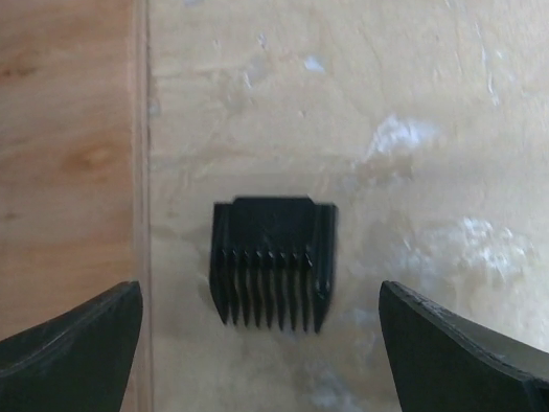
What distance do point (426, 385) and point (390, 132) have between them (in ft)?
0.330

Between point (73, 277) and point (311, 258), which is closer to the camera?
point (311, 258)

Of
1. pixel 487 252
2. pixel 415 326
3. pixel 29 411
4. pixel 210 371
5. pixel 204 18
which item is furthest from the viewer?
pixel 204 18

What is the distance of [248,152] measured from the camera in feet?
0.628

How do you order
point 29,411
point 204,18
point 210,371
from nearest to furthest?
point 29,411, point 210,371, point 204,18

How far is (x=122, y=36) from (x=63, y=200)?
0.256ft

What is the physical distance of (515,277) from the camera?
15.7 cm

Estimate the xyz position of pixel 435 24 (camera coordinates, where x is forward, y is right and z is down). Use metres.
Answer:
(0.178, 0.062, -0.070)

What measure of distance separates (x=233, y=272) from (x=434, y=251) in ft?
0.245

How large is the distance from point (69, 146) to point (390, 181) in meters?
0.140

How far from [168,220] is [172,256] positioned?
16 millimetres

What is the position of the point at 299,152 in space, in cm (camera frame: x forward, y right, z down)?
(18.5, 1.0, -2.2)

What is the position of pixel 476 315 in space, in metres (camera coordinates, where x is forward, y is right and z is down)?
(0.159, 0.070, 0.038)

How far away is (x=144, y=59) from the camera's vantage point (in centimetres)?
20.8

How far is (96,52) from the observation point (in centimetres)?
20.6

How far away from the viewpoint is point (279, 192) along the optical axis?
185mm

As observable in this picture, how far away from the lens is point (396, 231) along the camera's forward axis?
0.558 ft

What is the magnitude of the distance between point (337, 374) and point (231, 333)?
44 millimetres

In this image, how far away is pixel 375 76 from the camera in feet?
0.595

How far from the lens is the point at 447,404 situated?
0.306ft

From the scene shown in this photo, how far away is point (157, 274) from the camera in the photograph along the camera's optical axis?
0.194 m

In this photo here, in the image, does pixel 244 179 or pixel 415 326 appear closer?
pixel 415 326

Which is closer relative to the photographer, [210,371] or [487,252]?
[487,252]
